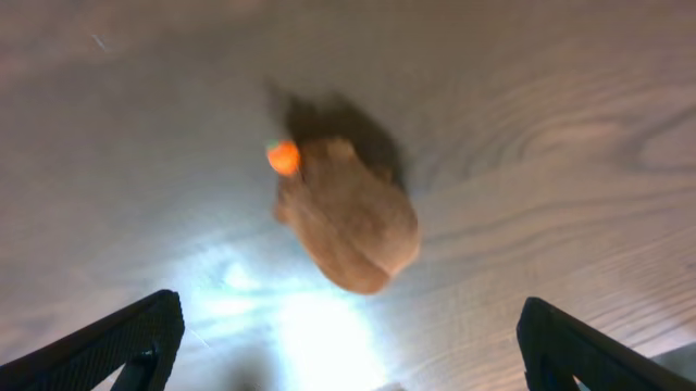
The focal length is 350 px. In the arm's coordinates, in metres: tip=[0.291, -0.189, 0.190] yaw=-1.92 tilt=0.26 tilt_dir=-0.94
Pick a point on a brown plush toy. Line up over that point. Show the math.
Brown plush toy: at (344, 207)
Going straight down, the gripper lands at: (315, 205)
Gap right in the image ≈ 0.017 m
Gap up in the image ≈ -0.001 m
Image right, in the arm's axes = (cos(yaw), sin(yaw)) = (cos(-1.92), sin(-1.92)) = (-0.342, -0.940)
Image up, in the arm's axes = (-sin(yaw), cos(yaw)) = (0.940, -0.342)
Move = gap right · image right + gap up · image up = 0.017 · (-0.342, -0.940) + (-0.001) · (0.940, -0.342) = (-0.007, -0.016) m
New position = tip + move = (0.291, -0.189) + (-0.007, -0.016) = (0.284, -0.205) m
Length of the move = √((-0.007)² + (-0.016)²) = 0.017 m
Lined up already (within 0.02 m)? 0.017 < 0.02, so yes
